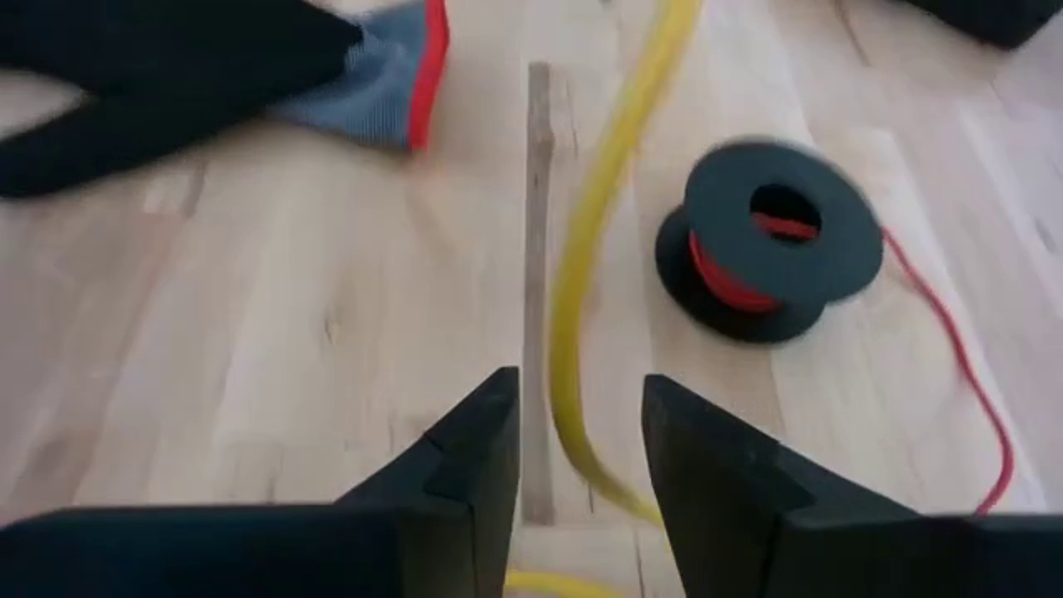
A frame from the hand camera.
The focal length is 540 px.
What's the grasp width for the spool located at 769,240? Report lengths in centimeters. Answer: 5.9 cm
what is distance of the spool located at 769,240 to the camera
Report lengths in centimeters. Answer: 16.9 cm
